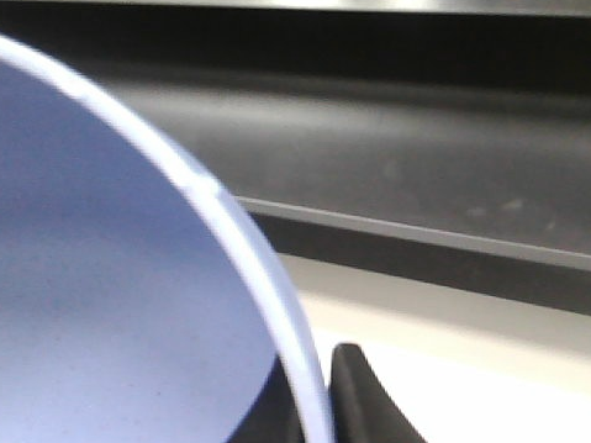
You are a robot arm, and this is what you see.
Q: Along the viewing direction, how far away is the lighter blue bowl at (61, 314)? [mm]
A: It's about 155 mm away.
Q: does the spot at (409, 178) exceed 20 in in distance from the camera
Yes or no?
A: no
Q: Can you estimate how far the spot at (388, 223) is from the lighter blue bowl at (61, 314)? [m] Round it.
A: Close to 0.18 m.
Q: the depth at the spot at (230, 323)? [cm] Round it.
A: About 14 cm from the camera.
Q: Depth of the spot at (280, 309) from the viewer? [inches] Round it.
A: Looks like 4 in.
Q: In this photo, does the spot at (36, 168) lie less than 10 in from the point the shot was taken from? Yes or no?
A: yes
